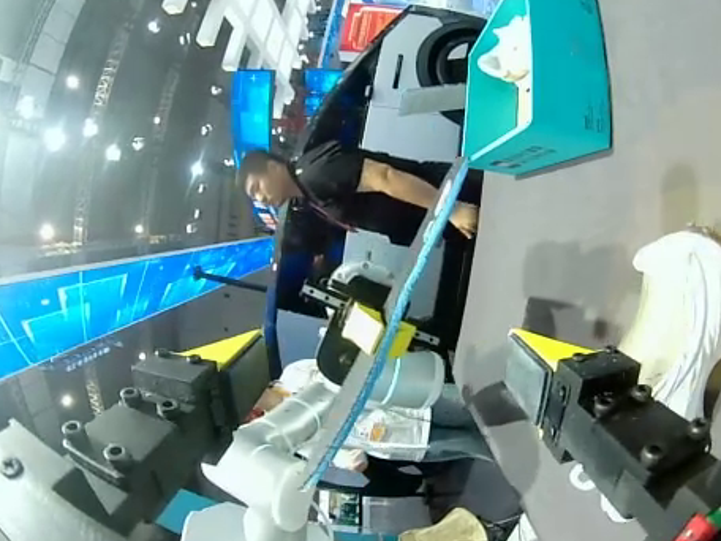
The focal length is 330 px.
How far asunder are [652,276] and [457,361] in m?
0.89

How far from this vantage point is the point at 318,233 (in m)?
2.79

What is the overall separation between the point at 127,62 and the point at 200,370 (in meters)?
5.49

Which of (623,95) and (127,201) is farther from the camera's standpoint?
(127,201)

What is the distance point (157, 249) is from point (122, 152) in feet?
6.22

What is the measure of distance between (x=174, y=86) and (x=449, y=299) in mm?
5419

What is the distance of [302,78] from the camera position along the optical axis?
5490 mm

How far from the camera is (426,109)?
86.9cm

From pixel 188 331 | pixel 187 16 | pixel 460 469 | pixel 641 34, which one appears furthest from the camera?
pixel 188 331

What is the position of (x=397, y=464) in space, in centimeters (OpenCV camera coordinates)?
(34.5, 208.7, 313.4)

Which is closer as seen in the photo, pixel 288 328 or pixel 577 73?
pixel 577 73

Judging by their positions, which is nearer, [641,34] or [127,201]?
[641,34]

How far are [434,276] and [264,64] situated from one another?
18.656 ft

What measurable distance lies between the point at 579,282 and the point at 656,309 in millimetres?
258

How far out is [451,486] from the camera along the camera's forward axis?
289.8 cm

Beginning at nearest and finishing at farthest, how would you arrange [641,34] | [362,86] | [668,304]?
[668,304] < [641,34] < [362,86]

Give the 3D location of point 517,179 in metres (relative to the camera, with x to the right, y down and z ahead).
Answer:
(0.365, -0.203, 0.696)

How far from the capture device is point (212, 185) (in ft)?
19.71

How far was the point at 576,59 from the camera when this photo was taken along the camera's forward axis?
12.82 inches

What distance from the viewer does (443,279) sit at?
2728 mm

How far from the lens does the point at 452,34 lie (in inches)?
89.65

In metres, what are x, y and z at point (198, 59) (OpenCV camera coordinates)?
(-3.061, -3.647, 4.671)

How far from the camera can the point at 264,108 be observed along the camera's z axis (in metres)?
5.42
